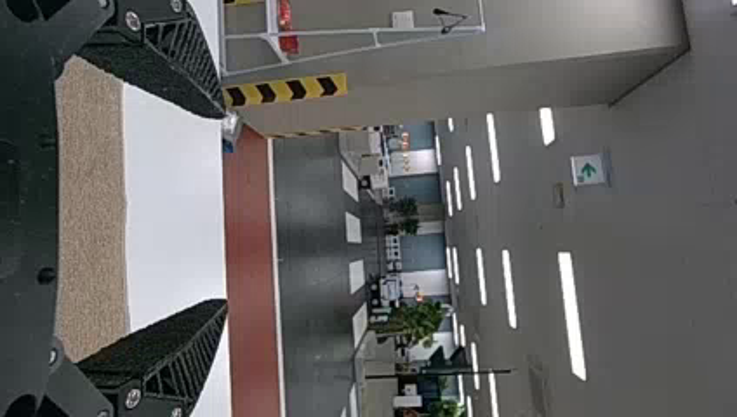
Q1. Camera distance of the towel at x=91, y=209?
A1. That's 32.9 cm.

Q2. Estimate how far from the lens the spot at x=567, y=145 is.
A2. Estimated at 371.1 cm.

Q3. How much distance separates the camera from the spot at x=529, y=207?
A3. Roughly 508.1 cm from the viewpoint.

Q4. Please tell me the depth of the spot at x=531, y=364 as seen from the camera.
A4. I'd say 555.5 cm.

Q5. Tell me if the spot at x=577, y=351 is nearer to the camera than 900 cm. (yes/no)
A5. yes

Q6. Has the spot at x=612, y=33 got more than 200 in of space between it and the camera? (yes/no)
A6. no

